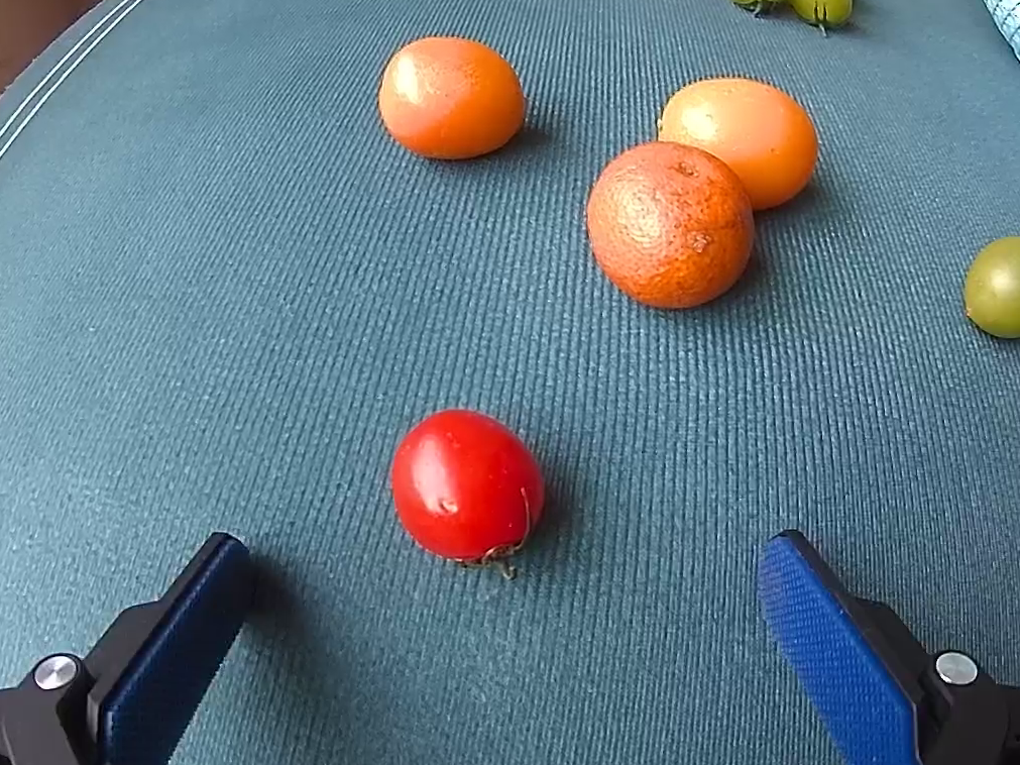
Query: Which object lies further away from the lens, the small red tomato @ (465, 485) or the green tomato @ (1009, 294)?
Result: the green tomato
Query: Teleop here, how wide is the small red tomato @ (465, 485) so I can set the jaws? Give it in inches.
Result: about 1.0 inches
